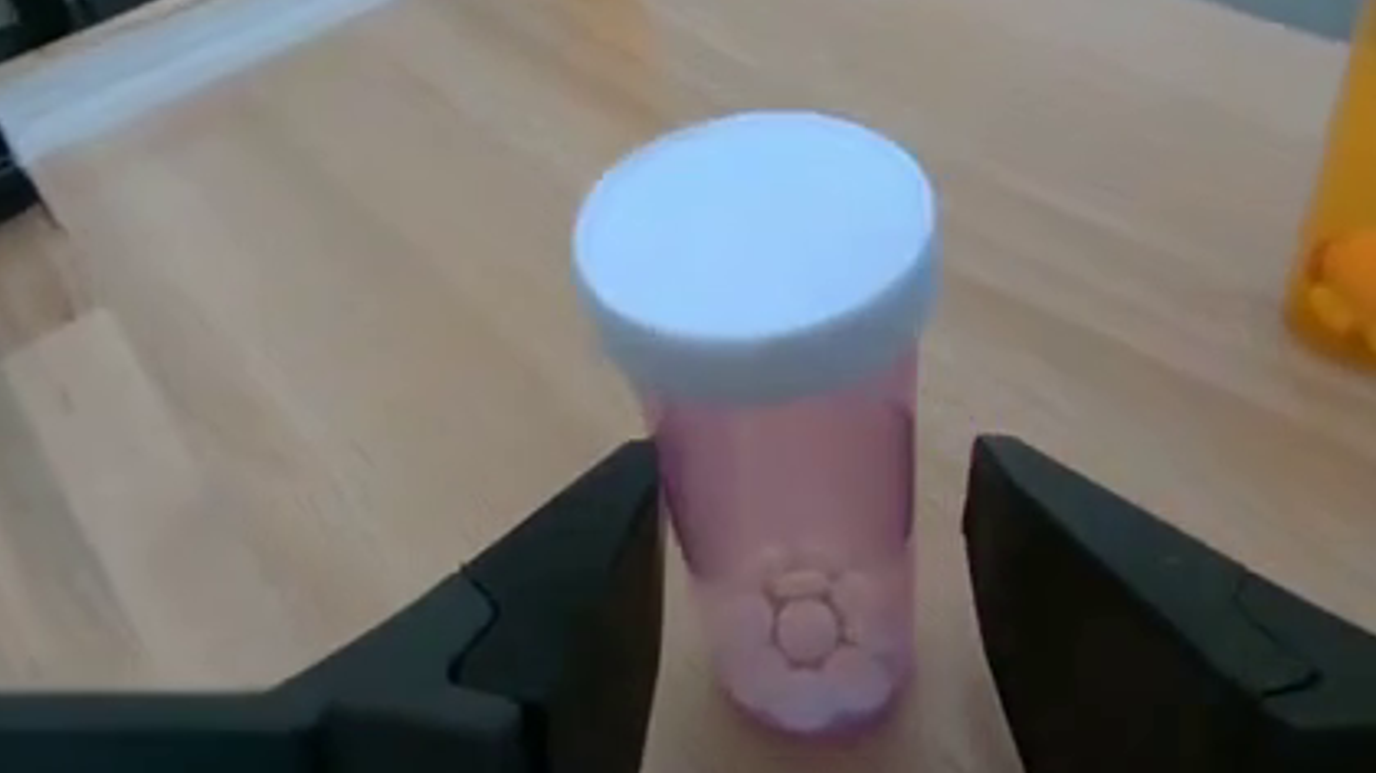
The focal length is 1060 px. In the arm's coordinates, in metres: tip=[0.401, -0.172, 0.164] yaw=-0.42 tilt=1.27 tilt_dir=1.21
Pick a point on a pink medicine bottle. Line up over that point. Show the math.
Pink medicine bottle: at (768, 470)
Spot straight below the gripper: (825, 482)
Error right in the picture ≈ -0.003 m
Error up in the picture ≈ -0.015 m
Picture right, in the arm's axes = (cos(yaw), sin(yaw)) = (cos(-0.42), sin(-0.42)) = (0.913, -0.408)
Picture up, in the arm's axes = (-sin(yaw), cos(yaw)) = (0.408, 0.913)
Move = error right * picture right + error up * picture up = -0.003 * (0.913, -0.408) + (-0.015) * (0.408, 0.913) = (-0.009, -0.012) m
New position = tip + move = (0.401, -0.172) + (-0.009, -0.012) = (0.392, -0.184) m
Distance to move = sqrt((-0.009)^2 + (-0.012)^2) = 0.015 m
Lined up before moving (within 0.02 m)? 0.015 < 0.02, so yes
